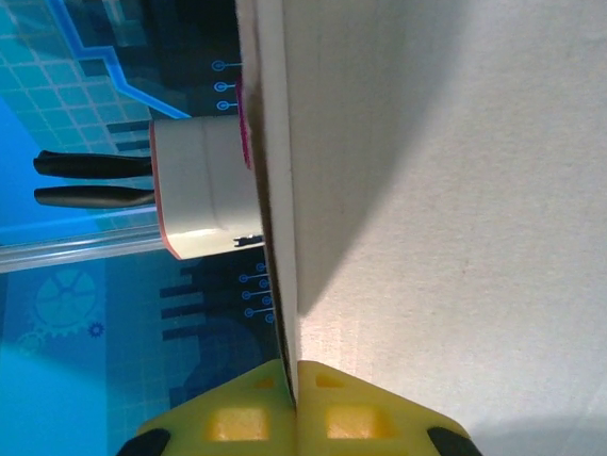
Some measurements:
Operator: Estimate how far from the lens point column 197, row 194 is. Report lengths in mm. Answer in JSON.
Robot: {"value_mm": 388}
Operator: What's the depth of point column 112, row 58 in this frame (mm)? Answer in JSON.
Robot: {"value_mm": 498}
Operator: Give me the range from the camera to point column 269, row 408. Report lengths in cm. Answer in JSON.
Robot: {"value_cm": 7.0}
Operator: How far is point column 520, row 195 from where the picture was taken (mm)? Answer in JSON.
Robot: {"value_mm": 87}
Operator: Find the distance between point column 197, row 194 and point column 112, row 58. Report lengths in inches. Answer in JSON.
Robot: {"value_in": 9.7}
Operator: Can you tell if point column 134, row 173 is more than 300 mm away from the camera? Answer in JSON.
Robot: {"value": true}
